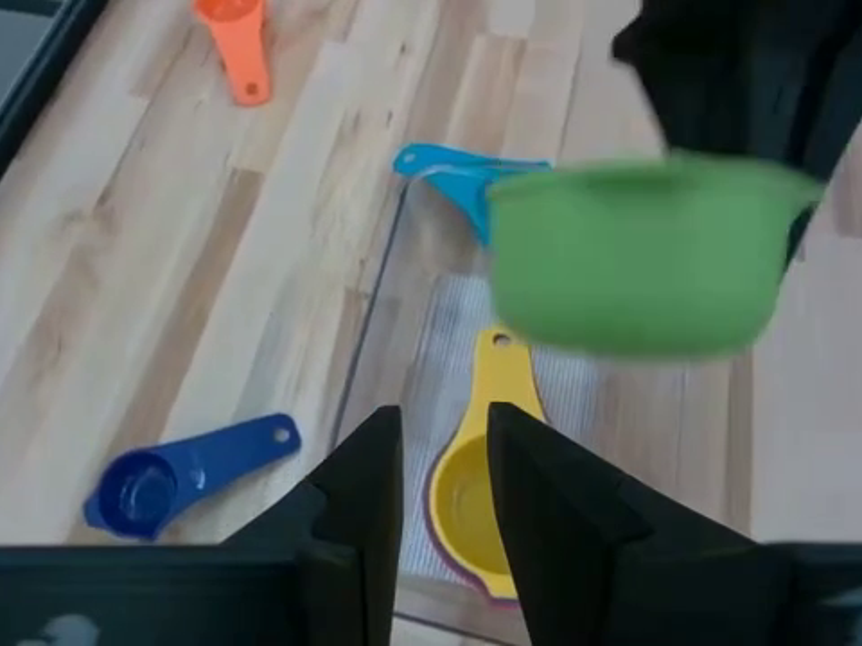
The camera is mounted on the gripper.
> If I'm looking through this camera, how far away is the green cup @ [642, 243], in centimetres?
12.0 cm
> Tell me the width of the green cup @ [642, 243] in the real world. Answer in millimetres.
42 mm
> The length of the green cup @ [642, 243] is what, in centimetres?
6.2 cm
